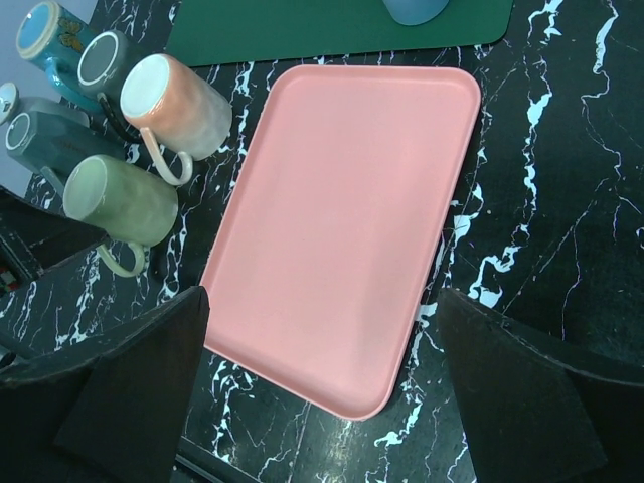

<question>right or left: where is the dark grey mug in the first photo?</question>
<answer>Left.</answer>
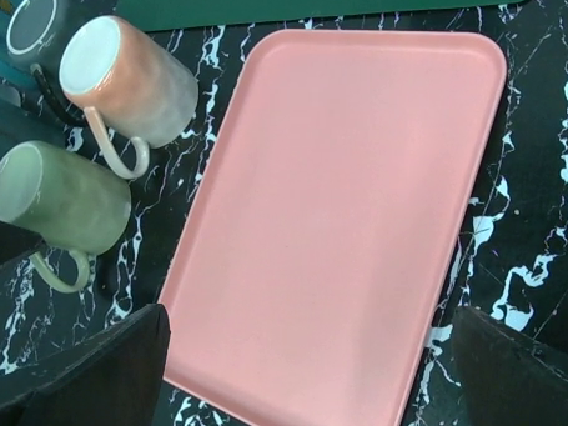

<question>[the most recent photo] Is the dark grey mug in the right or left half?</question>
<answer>Left.</answer>
